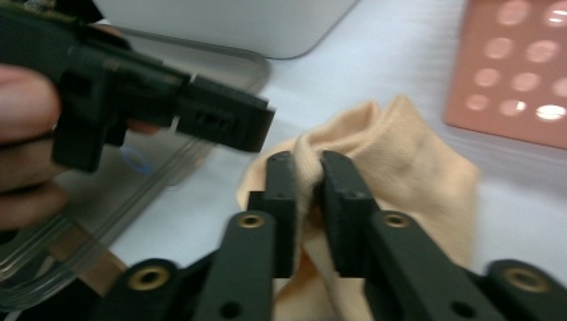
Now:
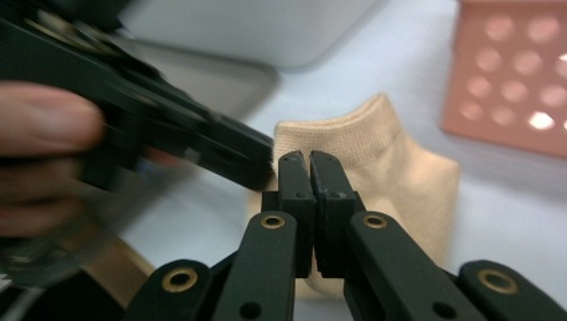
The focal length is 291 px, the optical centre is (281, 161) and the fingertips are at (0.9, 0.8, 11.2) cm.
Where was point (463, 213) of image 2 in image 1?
[482, 213]
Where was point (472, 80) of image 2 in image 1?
[480, 72]
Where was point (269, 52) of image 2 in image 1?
[258, 41]
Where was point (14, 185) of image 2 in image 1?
out of view
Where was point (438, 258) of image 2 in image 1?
[459, 257]
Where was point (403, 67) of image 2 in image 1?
[401, 54]
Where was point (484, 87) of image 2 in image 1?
[493, 79]
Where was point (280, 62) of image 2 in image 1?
[270, 51]
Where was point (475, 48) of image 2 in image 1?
[485, 38]
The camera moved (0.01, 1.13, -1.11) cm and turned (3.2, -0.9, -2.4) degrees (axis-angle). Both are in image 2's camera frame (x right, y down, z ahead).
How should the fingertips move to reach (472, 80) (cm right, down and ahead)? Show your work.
In image 1: (480, 72)
Lens distortion: small
Without the rotation = (480, 72) rotated by (-3.2, 0.9, 2.4) degrees = (487, 97)
Disparity in y = 97 - 80 = 17 px
Pixels from centre = 97 - 161 = -64 px
Depth = (focal length * move down - pixels from centre * move ahead) / disparity = (291 * 1.13 - (-64) * (-1.11)) / 17 = (328.83 - 71.04) / 17 = 257.79 / 17 = 15.2 cm
Right of the camera = (x - centre x) * depth / focal length = (472 - 281) * 15.2 / 291 = 10.0 cm
Down from the camera = (y - centre y) * depth / focal length = (80 - 161) * 15.2 / 291 = -4.2 cm
Offset = (right, down, depth) - fingertips = (10.0, -4.2, 15.2) - (0.9, 0.8, 11.2) = (9.1, -5.0, 4.0) cm
If I closed now, would that point be between the fingertips? no
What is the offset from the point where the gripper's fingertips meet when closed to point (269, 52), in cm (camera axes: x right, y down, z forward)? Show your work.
In image 1: (258, 41)
Lens distortion: small
Without the rotation = (258, 41) rotated by (-3.2, 0.9, 2.4) degrees = (268, 59)
Disparity in y = 59 - 52 = 7 px, too small to triangulate
Depth ~ 26.6 cm
Right of the camera = (x - centre x) * depth / focal length = (269 - 281) * 26.6 / 291 = -1.1 cm
Down from the camera = (y - centre y) * depth / focal length = (52 - 161) * 26.6 / 291 = -10.0 cm
Offset = (right, down, depth) - fingertips = (-1.1, -10.0, 26.6) - (0.9, 0.8, 11.2) = (-2.0, -10.8, 15.4) cm
If I closed now, would that point be between the fingertips? no
